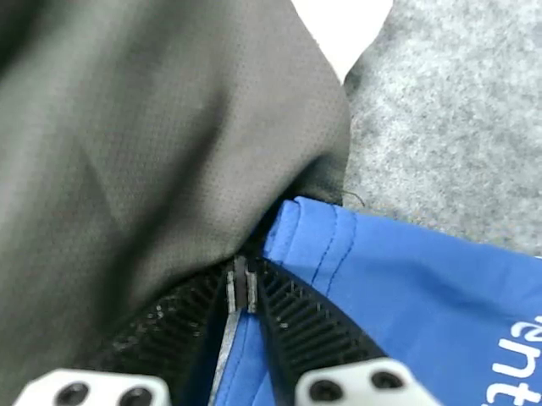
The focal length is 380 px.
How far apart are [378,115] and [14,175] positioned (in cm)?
10.5

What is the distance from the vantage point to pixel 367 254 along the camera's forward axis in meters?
0.114

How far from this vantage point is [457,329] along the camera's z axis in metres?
0.121

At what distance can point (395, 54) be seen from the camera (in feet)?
0.415

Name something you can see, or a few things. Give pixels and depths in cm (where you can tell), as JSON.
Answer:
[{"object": "dark mesh cloth", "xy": [153, 169]}, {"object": "blue shirt", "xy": [406, 288], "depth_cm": 11.9}]

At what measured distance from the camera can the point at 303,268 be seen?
0.115 meters

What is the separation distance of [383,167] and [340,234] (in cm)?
3.1

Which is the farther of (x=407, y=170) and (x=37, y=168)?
(x=407, y=170)

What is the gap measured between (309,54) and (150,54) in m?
0.043

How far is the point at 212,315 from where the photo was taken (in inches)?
3.89

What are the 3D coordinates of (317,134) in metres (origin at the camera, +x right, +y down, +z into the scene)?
(0.016, -0.018, 0.108)

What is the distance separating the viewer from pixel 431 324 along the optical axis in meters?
0.121

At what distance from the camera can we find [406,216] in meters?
0.129

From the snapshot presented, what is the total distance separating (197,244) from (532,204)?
0.111 meters

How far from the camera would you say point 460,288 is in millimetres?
117

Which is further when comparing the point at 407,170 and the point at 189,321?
the point at 407,170

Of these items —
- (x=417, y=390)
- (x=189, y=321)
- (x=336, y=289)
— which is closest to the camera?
(x=417, y=390)

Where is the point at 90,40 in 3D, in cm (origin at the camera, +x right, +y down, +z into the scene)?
(-4.1, -3.8, 9.3)
